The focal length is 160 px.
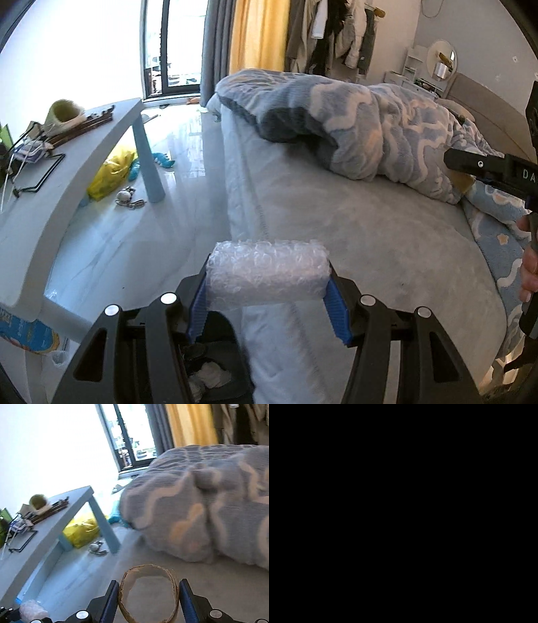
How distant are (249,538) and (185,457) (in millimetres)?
644

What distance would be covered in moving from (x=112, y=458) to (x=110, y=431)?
0.415 m

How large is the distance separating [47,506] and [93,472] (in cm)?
120.9

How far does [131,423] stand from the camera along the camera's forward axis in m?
2.044

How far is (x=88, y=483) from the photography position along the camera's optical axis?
5.652ft

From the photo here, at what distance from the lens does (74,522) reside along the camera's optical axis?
1.228 metres

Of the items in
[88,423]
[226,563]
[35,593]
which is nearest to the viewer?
[226,563]

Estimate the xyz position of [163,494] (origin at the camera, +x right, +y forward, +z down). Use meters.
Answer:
(0.044, 0.247, -0.030)

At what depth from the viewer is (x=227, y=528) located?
0.735 ft

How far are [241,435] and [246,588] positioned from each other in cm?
163.2

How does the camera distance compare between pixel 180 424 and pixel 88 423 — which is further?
pixel 88 423

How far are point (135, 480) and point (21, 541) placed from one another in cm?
59.9

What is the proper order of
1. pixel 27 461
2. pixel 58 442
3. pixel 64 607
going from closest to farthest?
1. pixel 64 607
2. pixel 27 461
3. pixel 58 442

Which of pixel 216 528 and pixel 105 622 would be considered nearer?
pixel 105 622

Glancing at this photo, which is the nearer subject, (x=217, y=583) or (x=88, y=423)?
(x=217, y=583)

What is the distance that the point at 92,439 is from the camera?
1.821 meters

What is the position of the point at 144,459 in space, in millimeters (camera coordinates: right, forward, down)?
(132, 2333, -794)

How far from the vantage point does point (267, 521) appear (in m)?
0.192

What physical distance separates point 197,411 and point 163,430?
0.433 metres

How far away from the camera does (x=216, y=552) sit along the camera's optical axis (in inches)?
10.40

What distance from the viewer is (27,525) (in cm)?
65.8

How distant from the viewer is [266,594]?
0.177 meters

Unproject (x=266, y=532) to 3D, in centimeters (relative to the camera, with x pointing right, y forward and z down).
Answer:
(19.8, 18.8, 2.0)
